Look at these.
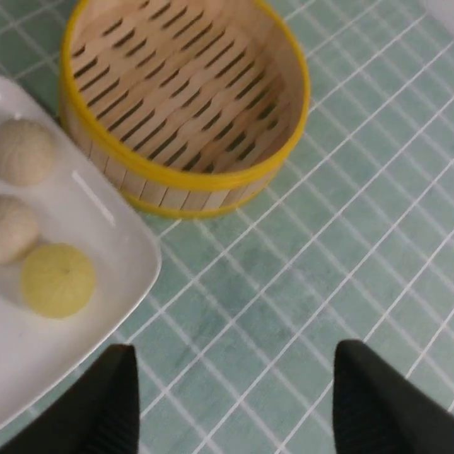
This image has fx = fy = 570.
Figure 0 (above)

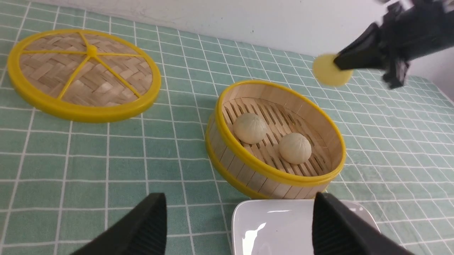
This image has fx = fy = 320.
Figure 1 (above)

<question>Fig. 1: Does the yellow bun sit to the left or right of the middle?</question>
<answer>Right.</answer>
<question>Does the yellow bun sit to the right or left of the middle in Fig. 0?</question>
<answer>Left.</answer>
